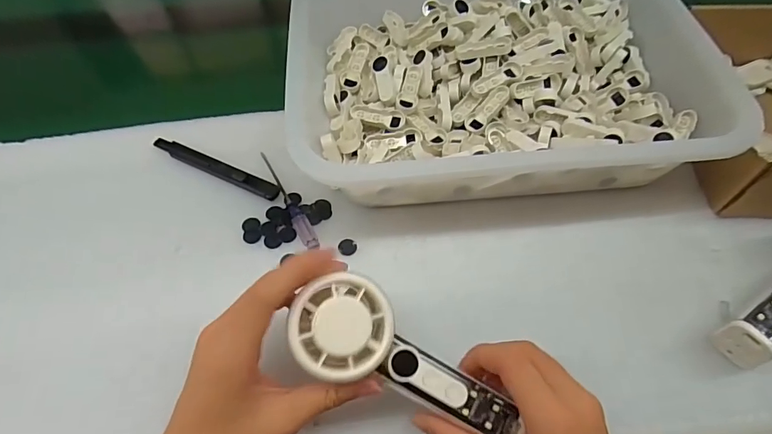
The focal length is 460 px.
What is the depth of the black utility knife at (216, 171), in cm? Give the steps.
Opposite edges: (154, 142), (278, 194)
True size parallel to the image plane ≈ 12.3 cm
Apparent size = √((278 − 154)² + (194 − 142)²) = 134 px
Depth = focal length × true size / apparent size = 460 × 12.3 / 134 = 42.2 cm
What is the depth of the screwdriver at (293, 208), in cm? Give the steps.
Opposite edges: (263, 152), (311, 249)
True size parallel to the image plane ≈ 9.4 cm
Apparent size = √((311 − 263)² + (249 − 152)²) = 108 px
Depth = focal length × true size / apparent size = 460 × 9.4 / 108 = 40.0 cm
